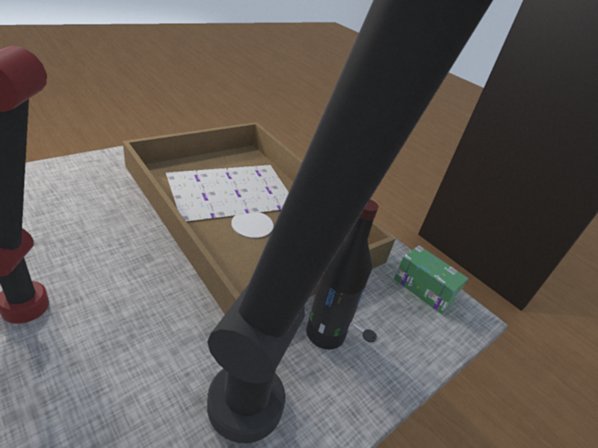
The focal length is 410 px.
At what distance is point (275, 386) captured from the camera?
25.25 inches

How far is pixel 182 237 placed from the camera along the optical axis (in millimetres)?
863

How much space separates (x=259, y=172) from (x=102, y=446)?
0.77 m

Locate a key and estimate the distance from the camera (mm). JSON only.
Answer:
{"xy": [367, 334], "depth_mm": 791}

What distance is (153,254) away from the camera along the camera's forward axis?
866 millimetres

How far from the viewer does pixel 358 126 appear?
29.7cm

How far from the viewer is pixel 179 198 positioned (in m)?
1.02

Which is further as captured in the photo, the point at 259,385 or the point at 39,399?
the point at 39,399

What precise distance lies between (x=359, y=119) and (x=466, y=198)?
6.562ft

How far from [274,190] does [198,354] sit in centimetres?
52.7

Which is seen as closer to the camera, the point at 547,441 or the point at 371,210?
the point at 371,210

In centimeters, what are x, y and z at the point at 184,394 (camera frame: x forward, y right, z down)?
(64.3, -17.8, 26.6)

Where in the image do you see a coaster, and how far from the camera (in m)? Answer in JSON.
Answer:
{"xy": [252, 225], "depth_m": 0.985}

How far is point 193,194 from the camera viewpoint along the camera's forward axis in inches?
40.97

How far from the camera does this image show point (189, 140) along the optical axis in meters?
1.16

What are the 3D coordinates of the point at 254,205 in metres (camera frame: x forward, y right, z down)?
(1.046, -0.113, -0.046)

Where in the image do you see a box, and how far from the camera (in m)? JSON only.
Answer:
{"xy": [430, 278], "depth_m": 0.857}

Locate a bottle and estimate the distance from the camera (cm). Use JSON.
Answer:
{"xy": [342, 285], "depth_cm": 65.1}

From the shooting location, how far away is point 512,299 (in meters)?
2.08

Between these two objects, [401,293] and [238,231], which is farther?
[238,231]

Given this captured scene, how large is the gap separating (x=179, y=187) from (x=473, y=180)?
5.091ft
